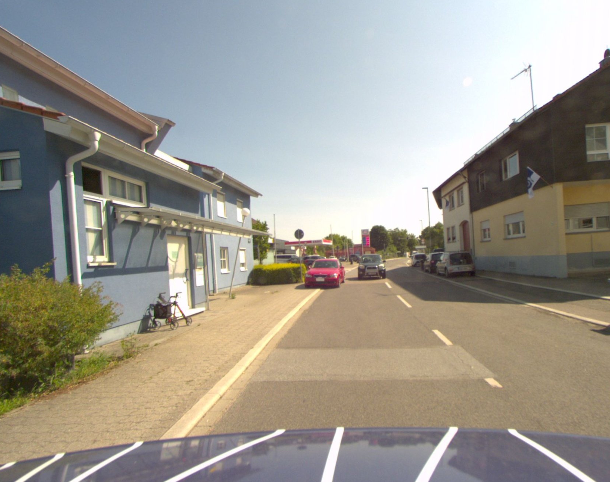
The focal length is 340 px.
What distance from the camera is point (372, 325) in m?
7.91

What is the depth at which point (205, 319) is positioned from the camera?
32.6 feet

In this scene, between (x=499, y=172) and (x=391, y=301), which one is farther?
(x=499, y=172)

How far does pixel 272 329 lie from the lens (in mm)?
7901

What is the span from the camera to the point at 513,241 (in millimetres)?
17242

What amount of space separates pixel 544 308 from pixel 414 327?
13.8ft

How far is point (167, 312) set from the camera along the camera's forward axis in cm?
785

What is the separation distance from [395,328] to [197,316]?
220 inches

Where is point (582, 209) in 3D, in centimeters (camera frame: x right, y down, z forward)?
(1312, -149, 1453)

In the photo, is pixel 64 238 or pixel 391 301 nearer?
pixel 64 238

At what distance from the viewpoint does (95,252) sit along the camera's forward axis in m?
7.07

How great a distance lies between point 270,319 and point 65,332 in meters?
5.29

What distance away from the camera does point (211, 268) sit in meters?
15.8

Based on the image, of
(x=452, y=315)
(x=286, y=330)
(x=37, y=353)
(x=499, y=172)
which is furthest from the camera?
(x=499, y=172)

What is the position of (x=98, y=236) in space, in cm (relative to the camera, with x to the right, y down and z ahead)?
(-399, -7, 712)

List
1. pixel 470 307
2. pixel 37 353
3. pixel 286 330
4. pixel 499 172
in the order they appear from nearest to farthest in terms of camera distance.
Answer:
pixel 37 353 < pixel 286 330 < pixel 470 307 < pixel 499 172

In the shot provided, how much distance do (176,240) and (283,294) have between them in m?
6.63

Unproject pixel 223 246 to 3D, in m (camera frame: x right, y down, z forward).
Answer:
(-3.89, 0.32, 17.07)

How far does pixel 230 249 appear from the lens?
704 inches

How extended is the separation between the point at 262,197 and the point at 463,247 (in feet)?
53.5

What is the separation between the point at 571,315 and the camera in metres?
7.50

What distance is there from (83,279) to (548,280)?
16.7 meters
